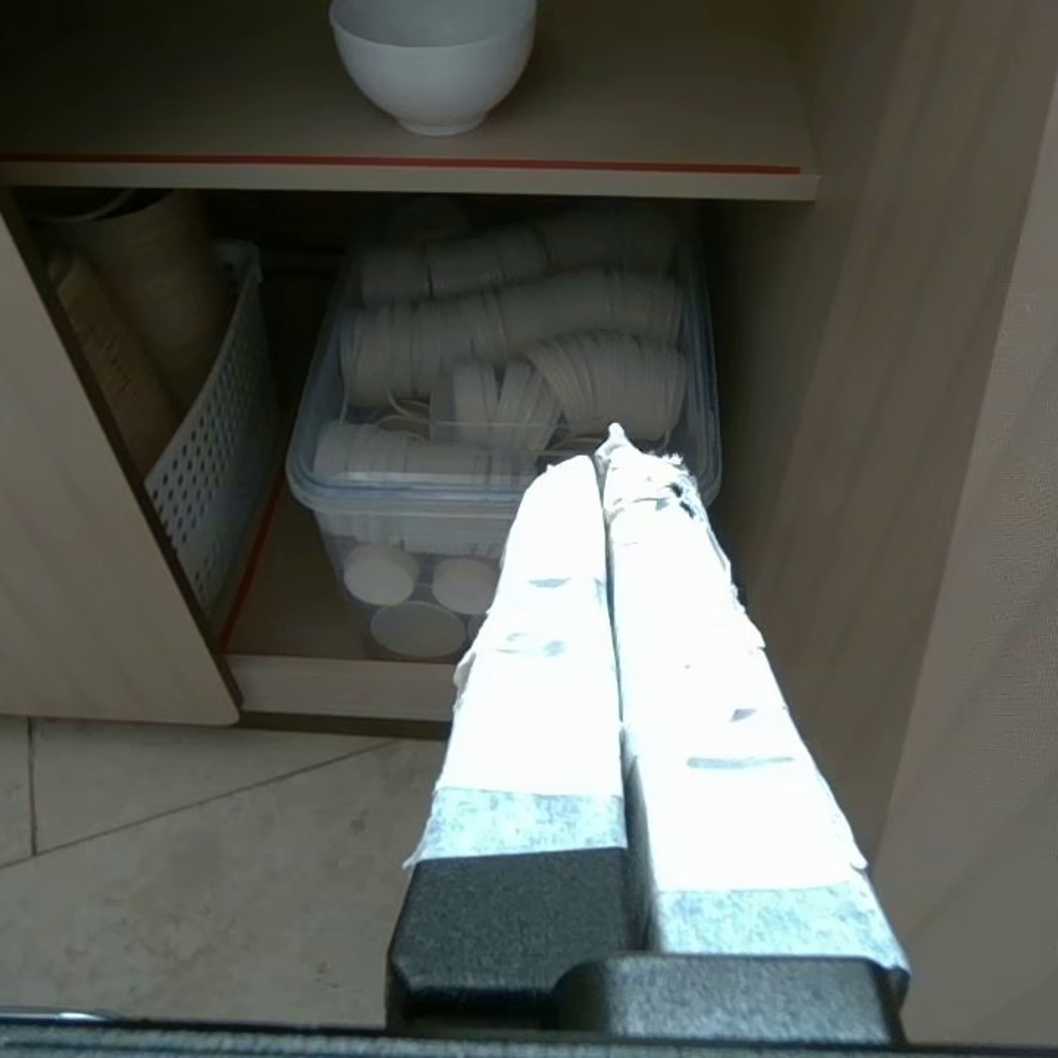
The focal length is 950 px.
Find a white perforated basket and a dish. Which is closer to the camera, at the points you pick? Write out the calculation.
White perforated basket: pixel (218, 426), depth ≈ 79.8 cm
Dish: pixel (434, 59), depth ≈ 50.7 cm
Compare the depths: 50.7 < 79.8
Closer: dish
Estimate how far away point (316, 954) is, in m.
0.748
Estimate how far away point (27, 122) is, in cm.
57.0
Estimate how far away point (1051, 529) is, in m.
0.295
